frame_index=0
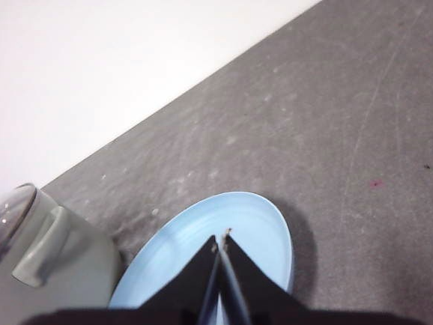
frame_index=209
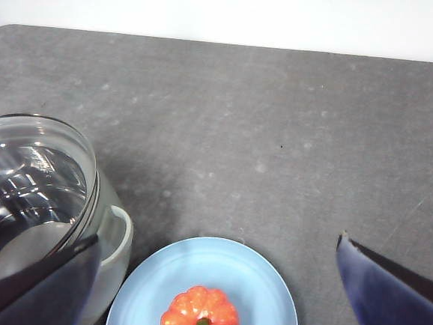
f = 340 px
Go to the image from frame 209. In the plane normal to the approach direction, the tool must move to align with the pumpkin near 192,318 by 2.6 cm left and 16.8 cm down.
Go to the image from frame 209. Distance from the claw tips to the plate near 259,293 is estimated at 27.7 cm.
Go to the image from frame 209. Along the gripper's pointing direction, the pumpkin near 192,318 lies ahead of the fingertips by 13.7 cm.
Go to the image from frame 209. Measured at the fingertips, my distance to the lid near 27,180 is 37.3 cm.
